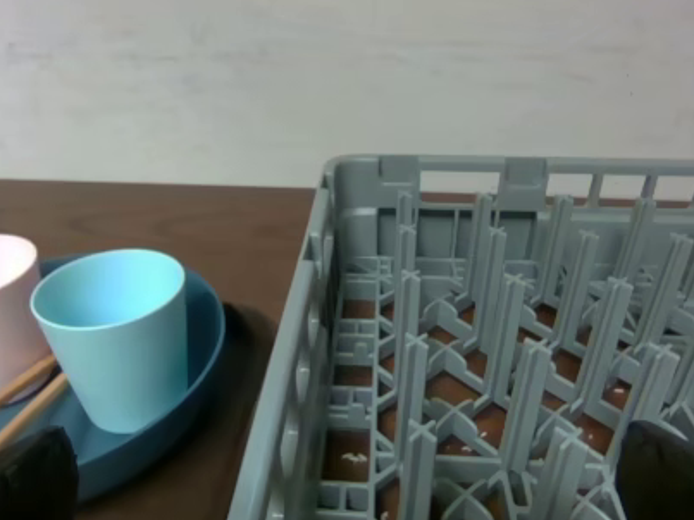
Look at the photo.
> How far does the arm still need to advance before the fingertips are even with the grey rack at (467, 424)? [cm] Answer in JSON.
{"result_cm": 16.4}
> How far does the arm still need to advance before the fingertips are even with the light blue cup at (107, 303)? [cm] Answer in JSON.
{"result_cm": 20.6}
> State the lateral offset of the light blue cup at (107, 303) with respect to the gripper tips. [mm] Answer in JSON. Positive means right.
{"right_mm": -130}
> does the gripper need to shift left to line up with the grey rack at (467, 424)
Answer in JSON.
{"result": false}
